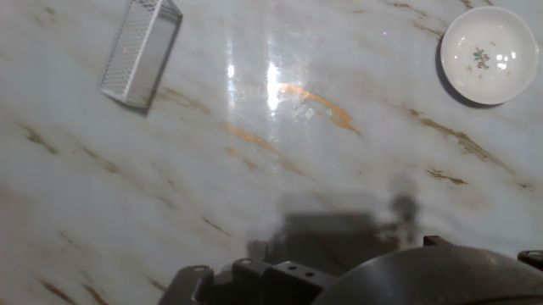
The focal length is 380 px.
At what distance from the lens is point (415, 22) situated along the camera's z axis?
420 millimetres

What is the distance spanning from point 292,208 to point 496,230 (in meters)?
0.23

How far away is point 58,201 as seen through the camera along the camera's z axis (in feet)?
1.43

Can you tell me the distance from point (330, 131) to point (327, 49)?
91mm

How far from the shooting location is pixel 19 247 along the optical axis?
0.44 meters

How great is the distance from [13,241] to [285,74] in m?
0.36

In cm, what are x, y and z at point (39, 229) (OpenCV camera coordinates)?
(-27.0, 8.5, 43.7)

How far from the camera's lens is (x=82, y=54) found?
1.414ft

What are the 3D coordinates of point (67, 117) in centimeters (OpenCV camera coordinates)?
(-23.5, -4.1, 43.3)

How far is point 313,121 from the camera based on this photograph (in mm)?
427

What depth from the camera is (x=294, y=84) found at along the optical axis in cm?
42.6

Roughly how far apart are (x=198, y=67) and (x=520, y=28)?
0.35m

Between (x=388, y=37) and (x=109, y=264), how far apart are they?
401 mm

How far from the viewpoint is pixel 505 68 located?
41.3 centimetres

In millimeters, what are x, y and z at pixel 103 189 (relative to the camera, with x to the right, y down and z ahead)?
(-195, 40, 435)

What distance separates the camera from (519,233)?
42.3 centimetres

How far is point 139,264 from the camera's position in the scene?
1.430 ft

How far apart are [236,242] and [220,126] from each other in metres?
0.13
